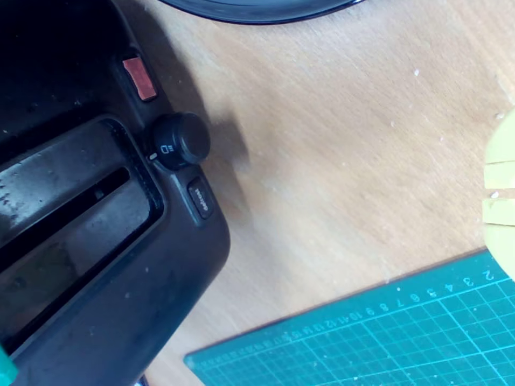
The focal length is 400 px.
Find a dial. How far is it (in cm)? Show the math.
Pixel: (178, 141)
Edge pixels: (153, 147), (208, 132)
Size in pixels = √((208 − 153)² + (147 − 132)²) = 57 px
Actual size ≈ 3.6 cm
Distance from the camera = focal length × actual size / size in pixels = 400 × 3.6 / 57 = 25.3 cm
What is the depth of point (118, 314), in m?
0.212
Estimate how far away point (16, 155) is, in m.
0.178
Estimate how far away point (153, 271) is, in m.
0.236
